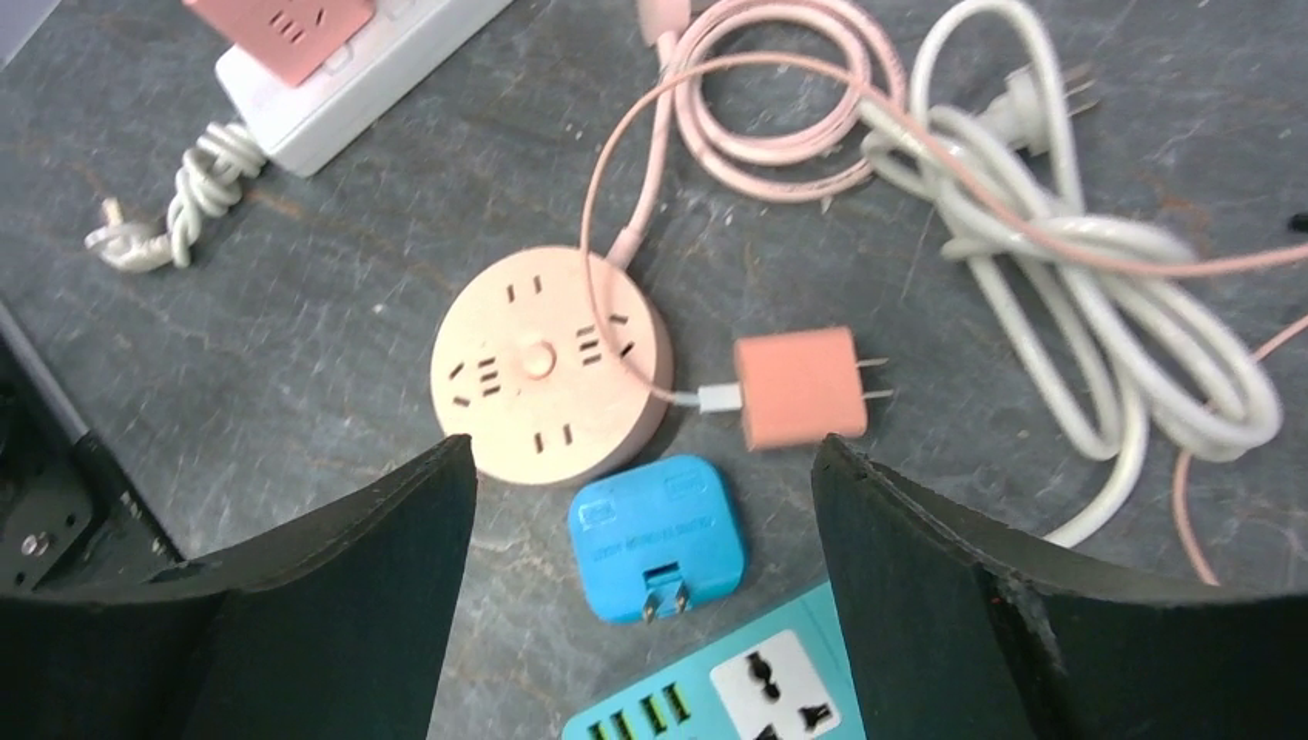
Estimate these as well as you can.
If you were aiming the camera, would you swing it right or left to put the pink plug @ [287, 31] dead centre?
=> left
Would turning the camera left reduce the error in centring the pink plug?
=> yes
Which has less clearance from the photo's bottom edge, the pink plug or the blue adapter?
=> the blue adapter
